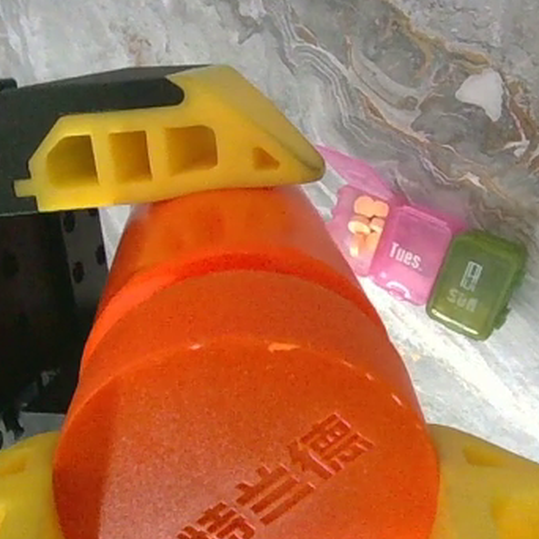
The small white fleck has a width of 0.7 inches.
